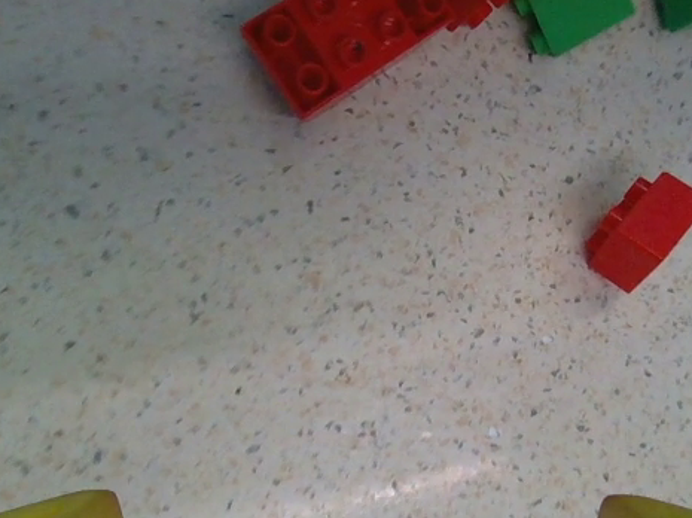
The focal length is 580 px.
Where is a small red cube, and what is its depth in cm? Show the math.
Pixel: (648, 229)
Endpoints: (602, 276), (682, 182)
Apparent size = √((682 - 602)² + (276 - 182)²) = 123 px
Physical size ≈ 4.2 cm
Distance = focal length × physical size / apparent size = 580 × 4.2 / 123 = 19.8 cm
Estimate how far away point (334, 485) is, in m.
0.199
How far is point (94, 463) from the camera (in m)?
0.176
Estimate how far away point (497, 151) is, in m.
0.214
